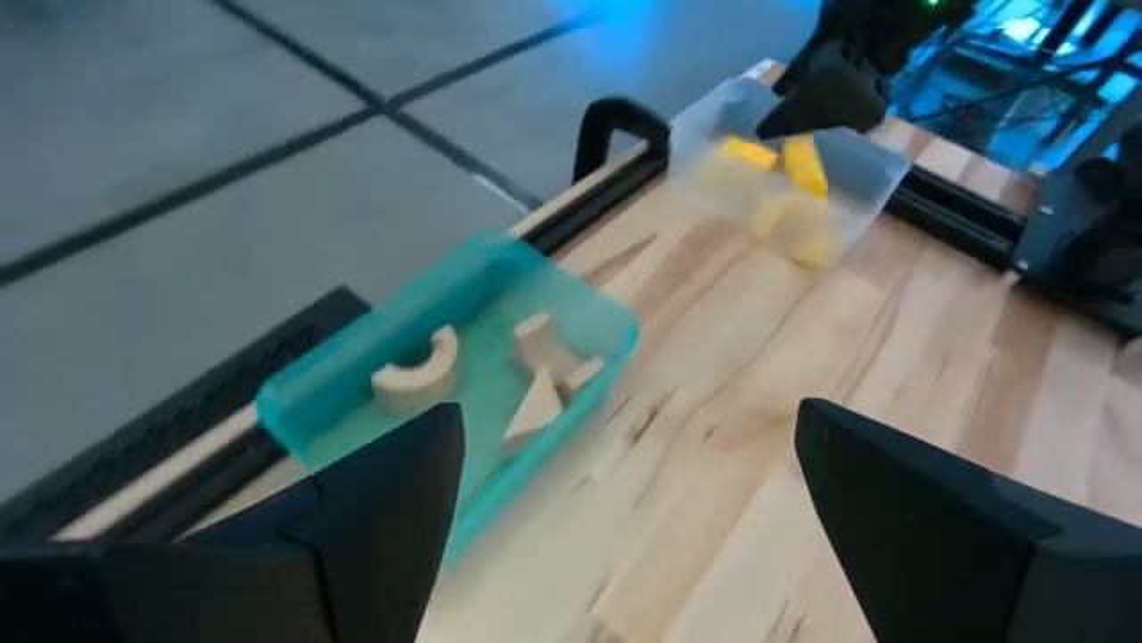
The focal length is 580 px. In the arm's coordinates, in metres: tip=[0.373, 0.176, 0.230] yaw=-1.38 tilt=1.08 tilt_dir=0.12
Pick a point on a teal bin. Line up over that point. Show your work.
Teal bin: pixel (493, 284)
Spot straight below the gripper: below the image
Error right in the image: about -0.044 m
Error up in the image: about 0.233 m
Image right, in the arm's axes = (cos(yaw), sin(yaw)) = (cos(-1.38), sin(-1.38)) = (0.190, -0.982)
Image up, in the arm's axes = (-sin(yaw), cos(yaw)) = (0.982, 0.190)
Move = error right * image right + error up * image up = -0.044 * (0.190, -0.982) + 0.233 * (0.982, 0.190) = (0.220, 0.087) m
New position = tip + move = (0.373, 0.176) + (0.220, 0.087) = (0.593, 0.263) m
Distance to move = sqrt(0.220^2 + 0.087^2) = 0.237 m
Already lined up (within 0.02 m)? 0.237 >= 0.02, so no
